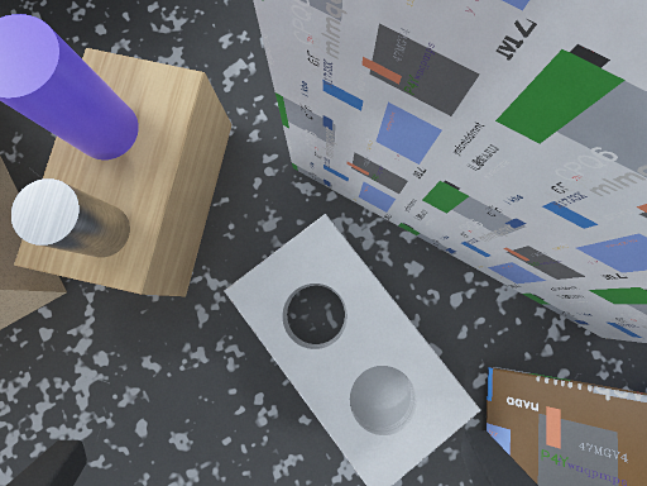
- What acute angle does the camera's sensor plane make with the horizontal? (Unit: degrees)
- 8°
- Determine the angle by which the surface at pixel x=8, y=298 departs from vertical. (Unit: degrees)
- 0°
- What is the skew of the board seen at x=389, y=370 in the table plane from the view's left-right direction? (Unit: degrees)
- 52°
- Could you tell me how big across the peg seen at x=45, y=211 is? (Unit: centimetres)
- 1.7 cm
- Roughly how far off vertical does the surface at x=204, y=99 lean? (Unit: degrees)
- 1°
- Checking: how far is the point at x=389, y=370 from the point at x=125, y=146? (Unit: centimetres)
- 12.0 cm
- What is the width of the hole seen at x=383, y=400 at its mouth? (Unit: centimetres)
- 2.3 cm
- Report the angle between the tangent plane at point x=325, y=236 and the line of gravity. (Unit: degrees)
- 90°
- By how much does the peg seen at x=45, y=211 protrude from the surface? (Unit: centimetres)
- 2.7 cm
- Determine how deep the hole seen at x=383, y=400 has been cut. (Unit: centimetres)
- 1.0 cm
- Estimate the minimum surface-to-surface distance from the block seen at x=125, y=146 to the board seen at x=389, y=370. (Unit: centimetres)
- 1.9 cm
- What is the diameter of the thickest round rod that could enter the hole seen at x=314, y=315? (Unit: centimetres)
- 2.3 cm
